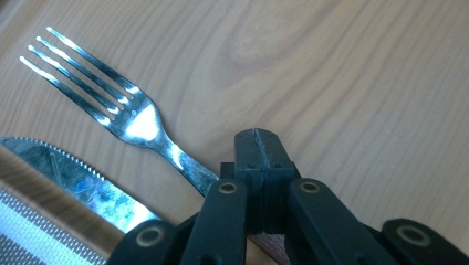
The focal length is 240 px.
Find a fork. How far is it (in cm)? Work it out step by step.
Pixel: (134, 124)
Edges: (108, 131), (140, 91)
Apparent span = √((140 − 108)² + (131 − 91)²) = 51 px
Actual span ≈ 2.4 cm
Distance = focal length × actual span / apparent span = 240 × 2.4 / 51 = 11.3 cm
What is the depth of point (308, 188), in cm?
7.0
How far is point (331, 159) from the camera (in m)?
0.113
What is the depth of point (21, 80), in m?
0.116
